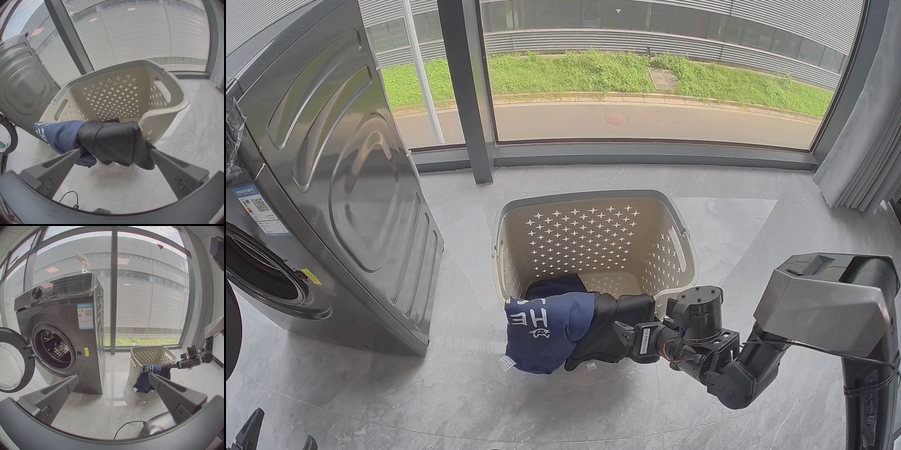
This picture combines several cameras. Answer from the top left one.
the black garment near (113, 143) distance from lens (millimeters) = 130
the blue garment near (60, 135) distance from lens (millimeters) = 132
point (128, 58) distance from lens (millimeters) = 639
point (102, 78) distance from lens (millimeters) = 298
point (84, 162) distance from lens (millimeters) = 221
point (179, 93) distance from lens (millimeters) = 102
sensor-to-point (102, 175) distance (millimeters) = 326
